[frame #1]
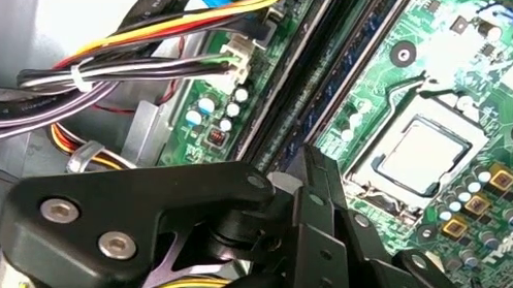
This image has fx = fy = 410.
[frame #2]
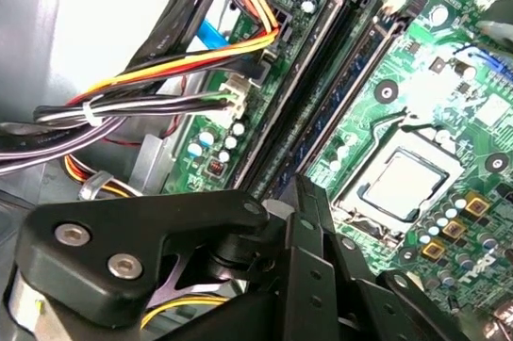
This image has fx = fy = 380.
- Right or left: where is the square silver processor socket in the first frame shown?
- Right
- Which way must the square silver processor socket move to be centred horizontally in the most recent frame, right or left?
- Left
